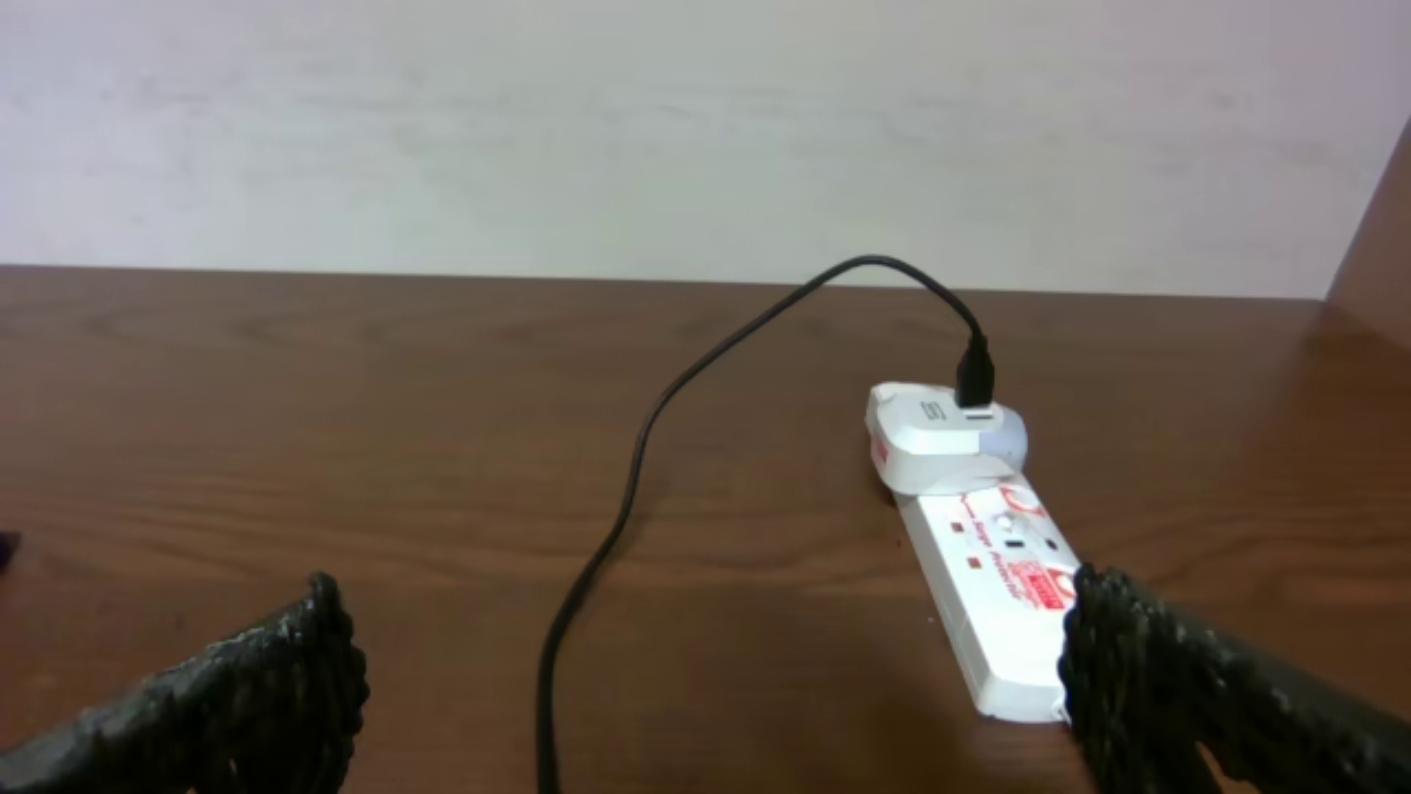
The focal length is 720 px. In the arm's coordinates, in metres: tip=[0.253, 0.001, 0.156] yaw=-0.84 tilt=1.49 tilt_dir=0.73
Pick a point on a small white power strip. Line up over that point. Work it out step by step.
Small white power strip: pixel (949, 451)
Going straight down, the gripper lands: below the image
Gap right in the image ≈ 0.115 m
Gap up in the image ≈ 0.209 m
Image right, in the arm's axes = (cos(yaw), sin(yaw)) = (cos(-0.84), sin(-0.84)) = (0.667, -0.745)
Image up, in the arm's axes = (-sin(yaw), cos(yaw)) = (0.745, 0.667)
Move = gap right * image right + gap up * image up = 0.115 * (0.667, -0.745) + 0.209 * (0.745, 0.667) = (0.232, 0.054) m
New position = tip + move = (0.253, 0.001) + (0.232, 0.054) = (0.485, 0.055) m
Distance to move = sqrt(0.232^2 + 0.054^2) = 0.238 m
Lined up before the move (within 0.02 m)? 0.238 >= 0.02, so no
